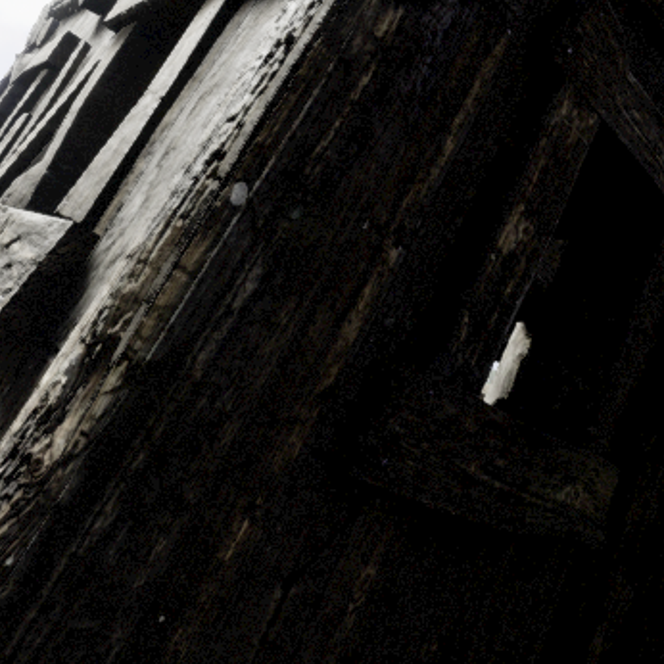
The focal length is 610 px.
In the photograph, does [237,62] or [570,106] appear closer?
[237,62]

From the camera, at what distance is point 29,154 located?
106 inches

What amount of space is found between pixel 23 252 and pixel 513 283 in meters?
1.33

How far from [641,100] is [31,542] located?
2.15 m

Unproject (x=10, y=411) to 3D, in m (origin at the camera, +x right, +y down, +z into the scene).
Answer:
(-0.71, 0.17, 1.42)

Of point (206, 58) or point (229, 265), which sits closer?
point (229, 265)

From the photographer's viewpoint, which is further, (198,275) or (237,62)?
(237,62)

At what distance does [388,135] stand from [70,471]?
91 cm

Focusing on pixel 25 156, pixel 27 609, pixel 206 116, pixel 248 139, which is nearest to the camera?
pixel 27 609

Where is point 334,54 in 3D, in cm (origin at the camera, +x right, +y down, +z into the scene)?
(1, -59, 127)

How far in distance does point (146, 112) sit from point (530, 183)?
43.1 inches

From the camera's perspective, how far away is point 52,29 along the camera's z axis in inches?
180

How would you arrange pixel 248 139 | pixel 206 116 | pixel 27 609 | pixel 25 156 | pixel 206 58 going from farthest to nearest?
pixel 25 156 → pixel 206 58 → pixel 206 116 → pixel 248 139 → pixel 27 609

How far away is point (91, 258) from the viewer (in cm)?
154

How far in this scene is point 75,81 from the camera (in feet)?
9.44

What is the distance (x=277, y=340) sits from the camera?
125 cm

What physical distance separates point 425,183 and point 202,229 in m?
0.62

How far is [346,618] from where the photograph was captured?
5.25 ft

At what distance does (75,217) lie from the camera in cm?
166

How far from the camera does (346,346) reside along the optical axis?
146 cm

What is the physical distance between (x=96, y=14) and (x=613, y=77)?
9.75 feet

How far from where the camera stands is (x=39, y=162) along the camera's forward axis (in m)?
2.64

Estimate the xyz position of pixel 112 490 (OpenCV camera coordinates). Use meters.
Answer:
(-0.38, 0.27, 1.13)
